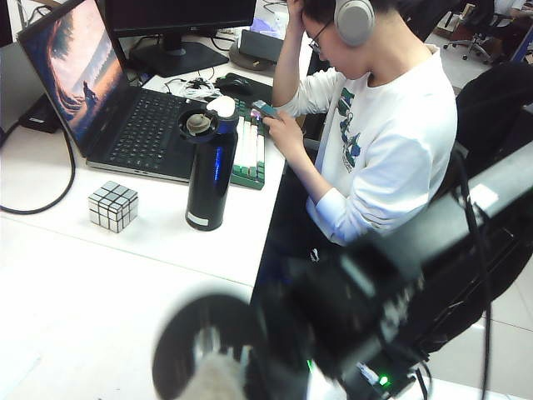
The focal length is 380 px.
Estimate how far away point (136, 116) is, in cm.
94.6
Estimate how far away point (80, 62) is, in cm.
81.6
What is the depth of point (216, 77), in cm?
128.0
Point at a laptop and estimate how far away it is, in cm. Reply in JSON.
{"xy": [117, 100], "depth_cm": 97.4}
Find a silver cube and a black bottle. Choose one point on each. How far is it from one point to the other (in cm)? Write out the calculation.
Silver cube: at (112, 206), depth ≈ 64.1 cm
Black bottle: at (210, 171), depth ≈ 65.0 cm
Difference across the image ≈ 17.3 cm
Depth difference = 65.0 − 64.1 = 0.9 cm
Total distance = √(difference across the image² + depth difference²) = √(17.3² + 0.9²) = 17.3 cm
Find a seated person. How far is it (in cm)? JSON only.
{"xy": [375, 142], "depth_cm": 84.3}
